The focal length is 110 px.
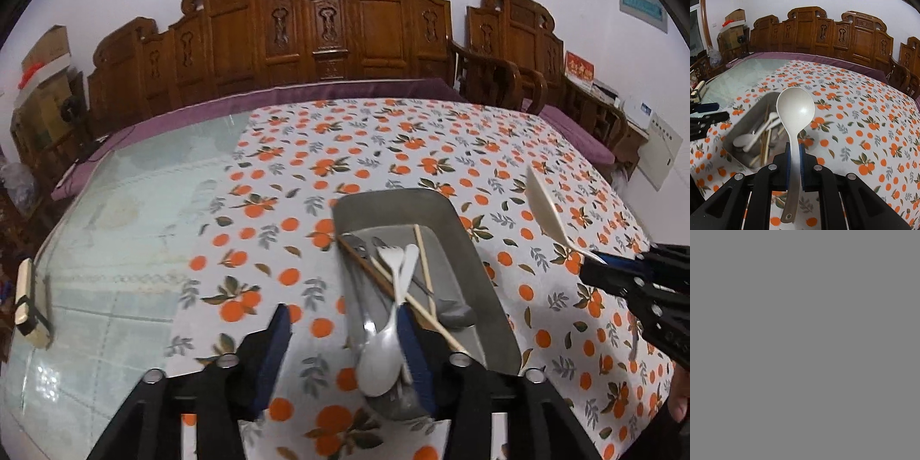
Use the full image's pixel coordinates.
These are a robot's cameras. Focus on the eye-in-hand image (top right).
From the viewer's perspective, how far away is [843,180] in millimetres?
69

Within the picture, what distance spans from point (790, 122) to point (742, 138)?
15.8 cm

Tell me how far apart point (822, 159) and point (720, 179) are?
0.25m

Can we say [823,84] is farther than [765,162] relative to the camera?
Yes

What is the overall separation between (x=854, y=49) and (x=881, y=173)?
118.8cm

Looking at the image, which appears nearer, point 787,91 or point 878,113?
point 787,91

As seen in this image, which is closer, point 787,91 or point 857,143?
point 787,91

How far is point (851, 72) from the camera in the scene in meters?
0.54

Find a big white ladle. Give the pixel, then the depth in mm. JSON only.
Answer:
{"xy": [795, 109], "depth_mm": 160}

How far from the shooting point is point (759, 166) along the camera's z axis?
7.96 inches

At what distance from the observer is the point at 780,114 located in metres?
0.15

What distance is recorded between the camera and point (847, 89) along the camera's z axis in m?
0.41

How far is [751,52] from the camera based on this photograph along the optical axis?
1.52 meters

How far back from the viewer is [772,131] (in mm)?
267

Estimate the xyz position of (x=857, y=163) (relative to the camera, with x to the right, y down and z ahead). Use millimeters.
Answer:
(122, 108, 209)

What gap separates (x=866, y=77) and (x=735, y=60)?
165.5 centimetres

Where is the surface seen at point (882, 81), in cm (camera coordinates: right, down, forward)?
(69.5, -30.3, 75.9)

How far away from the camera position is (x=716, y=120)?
0.14 meters
